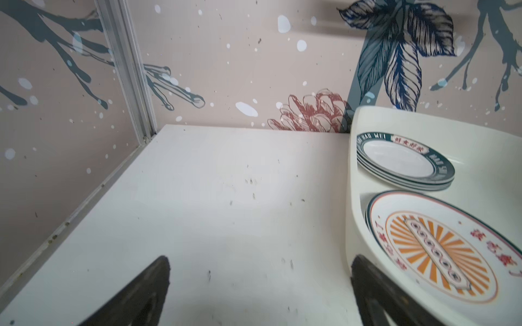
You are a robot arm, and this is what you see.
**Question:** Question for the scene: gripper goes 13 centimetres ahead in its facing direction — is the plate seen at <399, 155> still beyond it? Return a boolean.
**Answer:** True

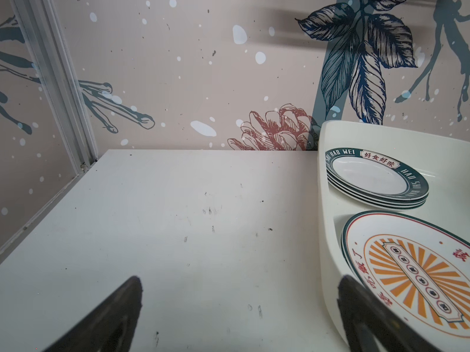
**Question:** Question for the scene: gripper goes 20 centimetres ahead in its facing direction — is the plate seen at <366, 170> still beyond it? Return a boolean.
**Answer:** True

